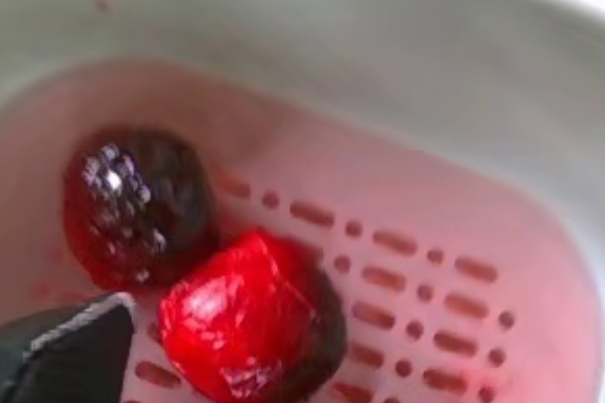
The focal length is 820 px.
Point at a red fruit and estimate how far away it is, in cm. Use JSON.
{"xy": [253, 322], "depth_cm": 13.1}
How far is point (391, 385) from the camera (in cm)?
14.6
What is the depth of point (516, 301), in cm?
15.1
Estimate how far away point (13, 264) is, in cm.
13.7
